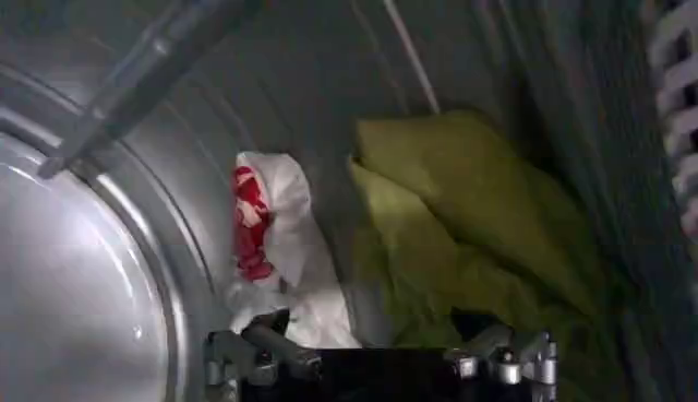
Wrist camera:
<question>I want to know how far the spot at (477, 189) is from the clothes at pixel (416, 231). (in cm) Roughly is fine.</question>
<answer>They're about 4 centimetres apart.</answer>
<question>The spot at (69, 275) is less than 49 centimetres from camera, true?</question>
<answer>yes</answer>
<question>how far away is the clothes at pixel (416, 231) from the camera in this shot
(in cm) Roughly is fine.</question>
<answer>21 centimetres.</answer>
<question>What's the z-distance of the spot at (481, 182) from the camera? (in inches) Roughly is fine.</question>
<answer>Maybe 8 inches.</answer>
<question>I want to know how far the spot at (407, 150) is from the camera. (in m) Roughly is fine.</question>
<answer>The camera is 0.21 metres from the spot at (407, 150).</answer>
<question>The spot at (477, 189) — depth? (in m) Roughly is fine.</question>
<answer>Estimated at 0.20 metres.</answer>
